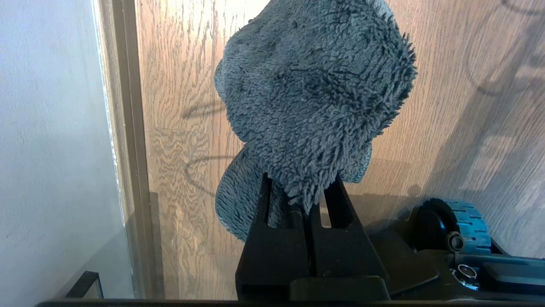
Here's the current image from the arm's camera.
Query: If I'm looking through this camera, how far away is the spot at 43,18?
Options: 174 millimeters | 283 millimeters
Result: 283 millimeters
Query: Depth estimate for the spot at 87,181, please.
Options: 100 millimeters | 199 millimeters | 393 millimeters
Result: 393 millimeters
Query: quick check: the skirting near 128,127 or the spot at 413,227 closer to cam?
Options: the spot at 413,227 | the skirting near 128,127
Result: the skirting near 128,127
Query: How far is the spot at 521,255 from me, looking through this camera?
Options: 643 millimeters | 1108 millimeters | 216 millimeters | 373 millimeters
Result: 643 millimeters
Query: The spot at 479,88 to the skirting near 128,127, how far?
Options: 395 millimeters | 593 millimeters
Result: 593 millimeters
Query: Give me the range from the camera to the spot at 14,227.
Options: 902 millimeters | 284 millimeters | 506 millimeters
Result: 284 millimeters
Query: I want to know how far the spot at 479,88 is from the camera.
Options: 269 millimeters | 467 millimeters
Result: 467 millimeters
